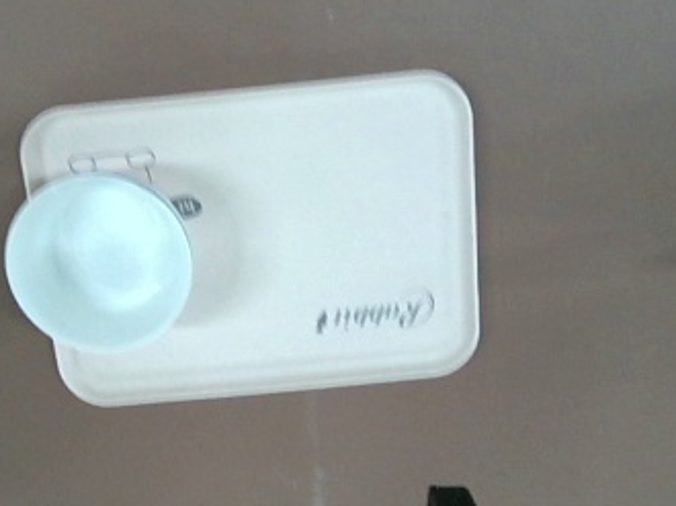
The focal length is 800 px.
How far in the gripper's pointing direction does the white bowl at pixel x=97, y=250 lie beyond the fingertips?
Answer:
Along the tool axis, the white bowl at pixel x=97, y=250 sits beyond the tool tip by 38.4 cm.
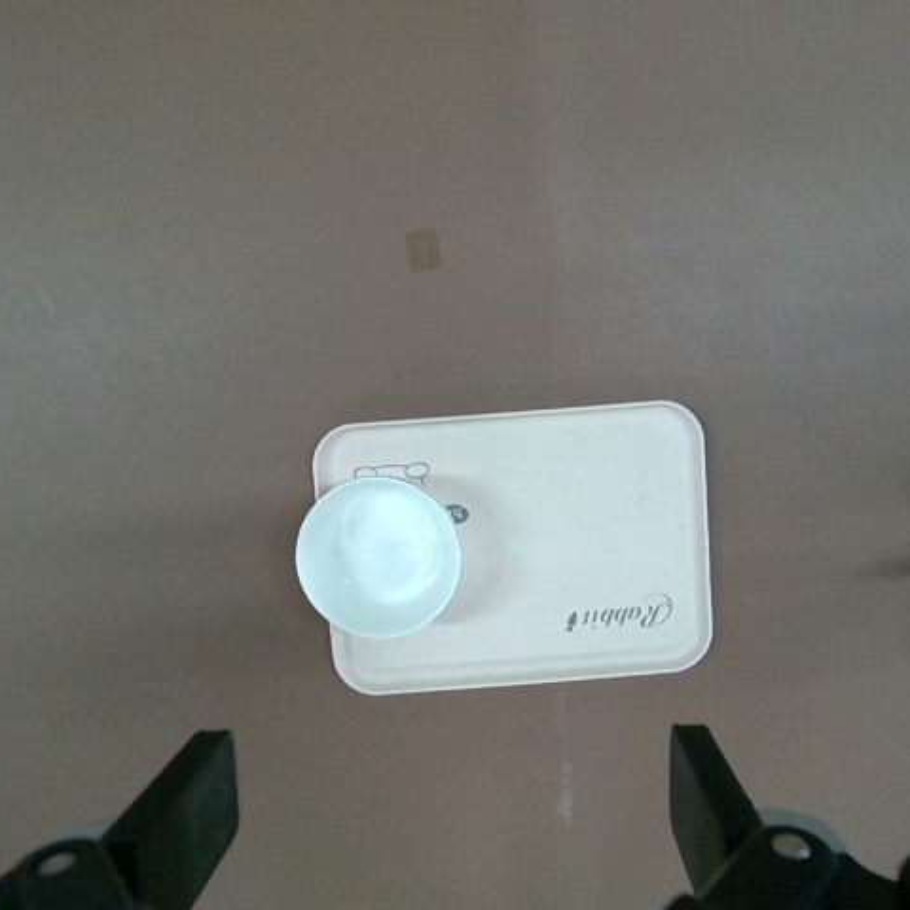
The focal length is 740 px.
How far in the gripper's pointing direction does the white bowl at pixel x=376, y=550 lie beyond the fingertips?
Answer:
Along the tool axis, the white bowl at pixel x=376, y=550 sits beyond the tool tip by 40.6 cm.
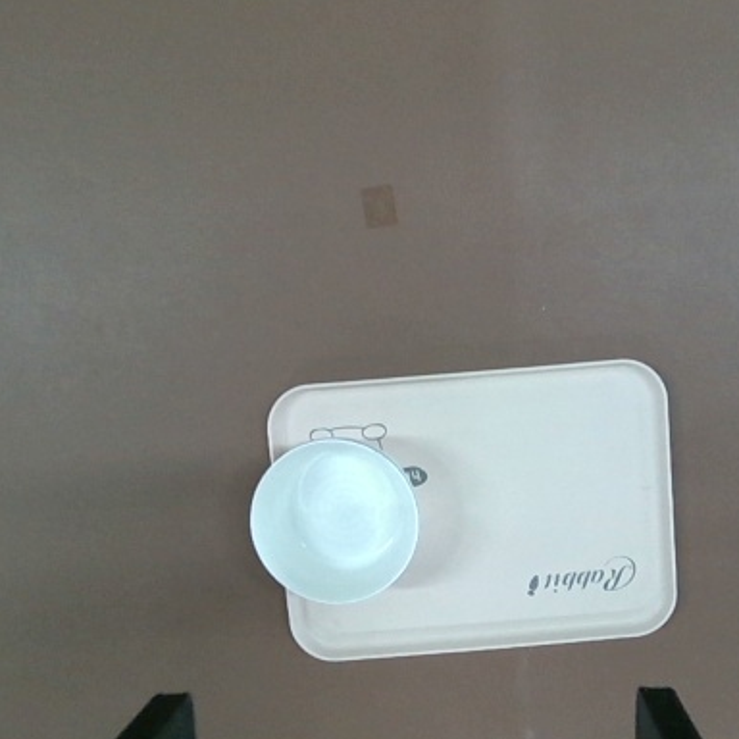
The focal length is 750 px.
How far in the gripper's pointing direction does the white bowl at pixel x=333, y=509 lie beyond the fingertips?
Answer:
Along the tool axis, the white bowl at pixel x=333, y=509 sits beyond the tool tip by 40.1 cm.
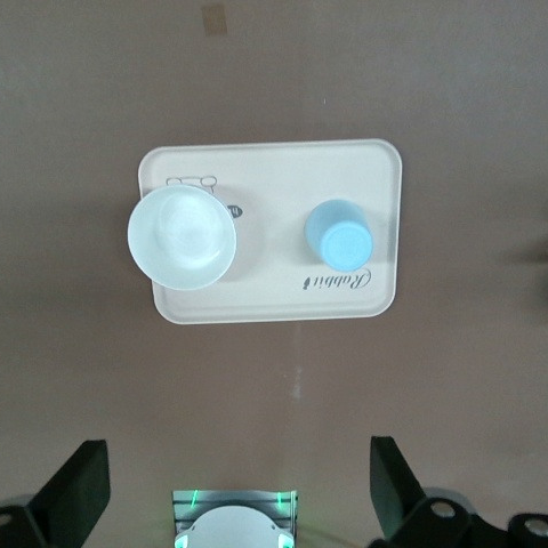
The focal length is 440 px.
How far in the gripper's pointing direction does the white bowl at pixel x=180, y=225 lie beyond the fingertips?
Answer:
Along the tool axis, the white bowl at pixel x=180, y=225 sits beyond the tool tip by 36.7 cm.
